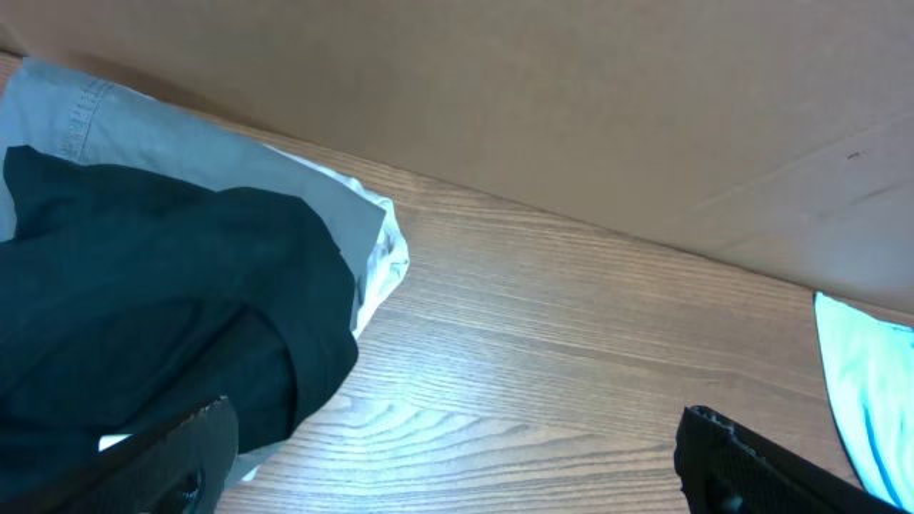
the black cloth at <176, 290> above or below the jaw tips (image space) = above
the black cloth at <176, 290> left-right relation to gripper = left
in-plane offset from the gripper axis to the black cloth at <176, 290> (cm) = left by 18 / down by 7
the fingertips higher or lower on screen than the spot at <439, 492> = higher
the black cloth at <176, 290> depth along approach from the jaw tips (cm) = 18
